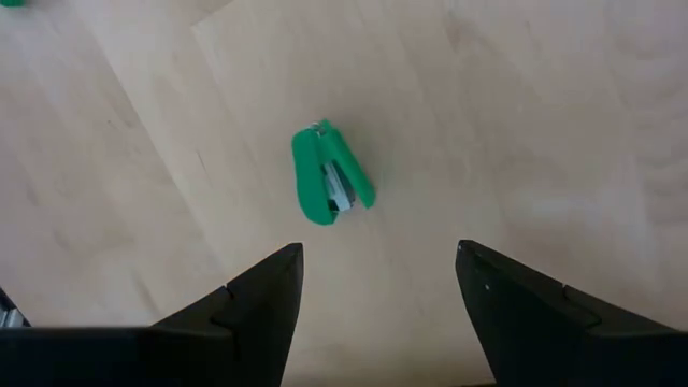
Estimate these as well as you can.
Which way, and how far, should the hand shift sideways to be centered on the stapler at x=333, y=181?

15 mm to the left.

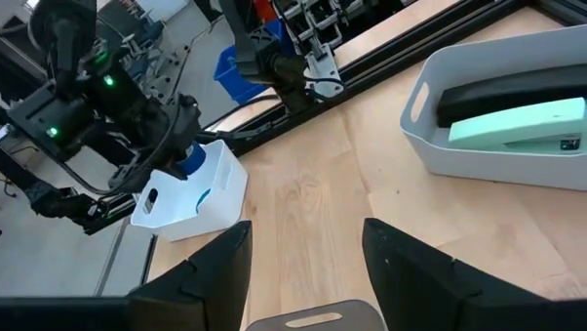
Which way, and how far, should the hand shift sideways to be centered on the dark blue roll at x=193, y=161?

133 mm to the left.

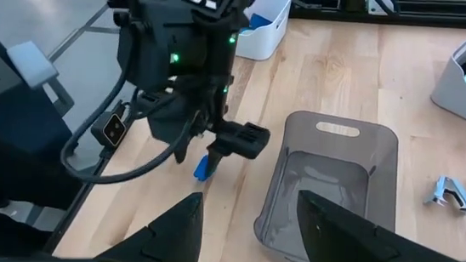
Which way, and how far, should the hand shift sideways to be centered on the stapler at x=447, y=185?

288 mm to the right.

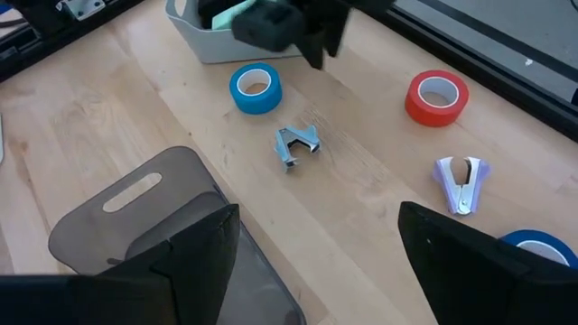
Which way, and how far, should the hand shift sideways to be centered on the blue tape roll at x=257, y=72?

52 mm to the left.

